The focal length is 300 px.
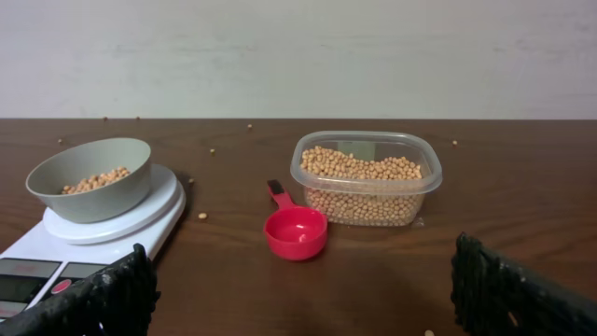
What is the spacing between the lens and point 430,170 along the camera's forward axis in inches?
12.91

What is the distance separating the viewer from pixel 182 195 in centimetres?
37.3

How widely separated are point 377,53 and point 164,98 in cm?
43.4

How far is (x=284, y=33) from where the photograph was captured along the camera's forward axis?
1.776ft

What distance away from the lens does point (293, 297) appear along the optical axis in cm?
27.3

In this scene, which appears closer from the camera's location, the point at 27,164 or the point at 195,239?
the point at 195,239

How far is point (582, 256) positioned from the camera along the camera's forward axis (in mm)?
297

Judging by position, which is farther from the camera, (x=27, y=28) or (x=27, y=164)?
(x=27, y=28)

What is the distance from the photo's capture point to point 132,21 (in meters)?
0.555

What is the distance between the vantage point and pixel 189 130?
1.959ft

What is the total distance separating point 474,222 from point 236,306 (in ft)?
0.900

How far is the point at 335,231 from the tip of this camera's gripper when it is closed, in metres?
0.255

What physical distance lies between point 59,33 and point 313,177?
61.2 cm

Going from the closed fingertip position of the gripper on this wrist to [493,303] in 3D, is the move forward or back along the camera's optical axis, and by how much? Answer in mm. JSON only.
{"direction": "back", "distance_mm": 24}

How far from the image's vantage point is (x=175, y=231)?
354 millimetres

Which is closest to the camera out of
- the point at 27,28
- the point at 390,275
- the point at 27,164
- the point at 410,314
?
the point at 410,314

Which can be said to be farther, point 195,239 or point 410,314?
point 195,239

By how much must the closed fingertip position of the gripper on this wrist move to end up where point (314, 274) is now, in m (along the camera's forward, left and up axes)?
(0.198, -0.019, -0.070)

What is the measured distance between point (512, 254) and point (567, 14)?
44.7 cm

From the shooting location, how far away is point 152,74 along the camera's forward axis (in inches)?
23.82

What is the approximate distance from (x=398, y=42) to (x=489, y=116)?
0.235 m

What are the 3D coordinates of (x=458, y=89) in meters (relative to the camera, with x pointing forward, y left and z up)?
(0.564, -0.306, 0.144)

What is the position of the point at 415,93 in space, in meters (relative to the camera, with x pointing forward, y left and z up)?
(0.576, -0.229, 0.138)

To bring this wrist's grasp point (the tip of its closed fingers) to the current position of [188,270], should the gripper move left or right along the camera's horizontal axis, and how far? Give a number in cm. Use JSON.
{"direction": "left", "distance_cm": 10.7}

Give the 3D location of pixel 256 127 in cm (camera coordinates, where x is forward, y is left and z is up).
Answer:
(59.2, 7.5, 7.6)

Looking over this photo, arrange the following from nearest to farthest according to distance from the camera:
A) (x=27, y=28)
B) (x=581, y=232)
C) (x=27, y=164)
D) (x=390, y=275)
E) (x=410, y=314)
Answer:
(x=410, y=314) < (x=390, y=275) < (x=581, y=232) < (x=27, y=164) < (x=27, y=28)

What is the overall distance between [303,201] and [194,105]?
1.216ft
